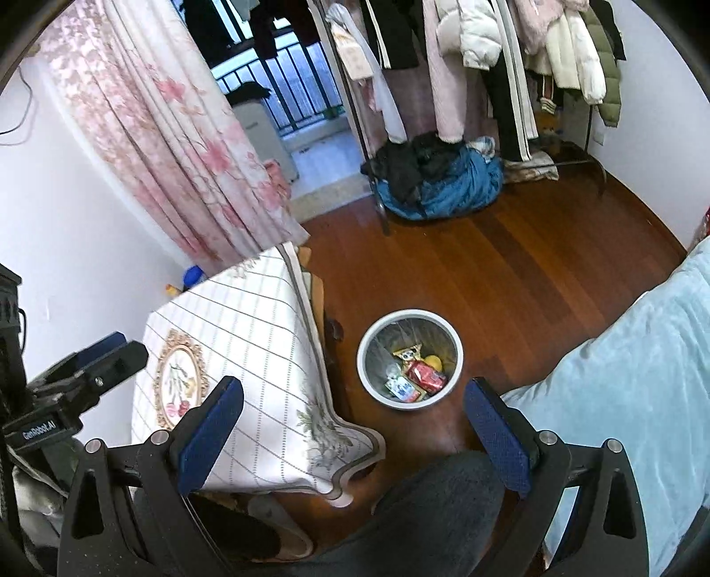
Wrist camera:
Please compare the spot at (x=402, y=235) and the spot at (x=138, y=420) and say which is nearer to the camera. The spot at (x=138, y=420)
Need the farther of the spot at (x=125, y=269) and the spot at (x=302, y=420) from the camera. The spot at (x=125, y=269)
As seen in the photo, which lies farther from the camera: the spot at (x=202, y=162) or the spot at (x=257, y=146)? The spot at (x=257, y=146)
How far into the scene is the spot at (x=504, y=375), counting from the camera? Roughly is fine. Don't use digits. Seventy-five centimetres
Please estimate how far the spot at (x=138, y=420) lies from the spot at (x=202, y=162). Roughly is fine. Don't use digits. One hundred centimetres
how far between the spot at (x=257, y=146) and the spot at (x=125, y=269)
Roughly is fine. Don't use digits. One hundred twelve centimetres
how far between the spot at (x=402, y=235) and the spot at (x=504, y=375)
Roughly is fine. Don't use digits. Seventy-five centimetres
